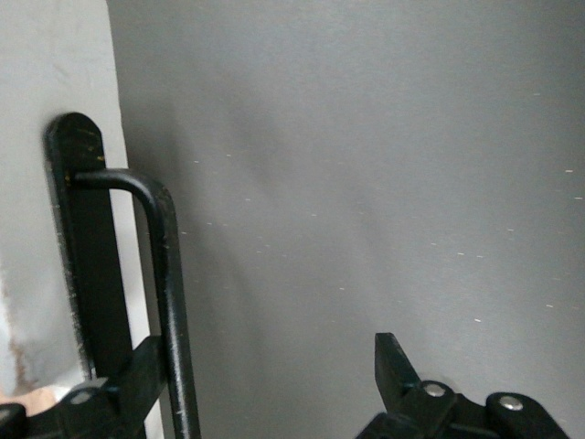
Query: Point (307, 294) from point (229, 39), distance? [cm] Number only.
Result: 20.8
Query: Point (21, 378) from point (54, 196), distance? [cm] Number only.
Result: 6.7
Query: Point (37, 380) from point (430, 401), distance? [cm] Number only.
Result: 13.9
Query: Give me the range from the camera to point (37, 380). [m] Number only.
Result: 0.132
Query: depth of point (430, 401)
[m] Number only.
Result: 0.100
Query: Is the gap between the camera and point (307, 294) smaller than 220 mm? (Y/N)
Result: N
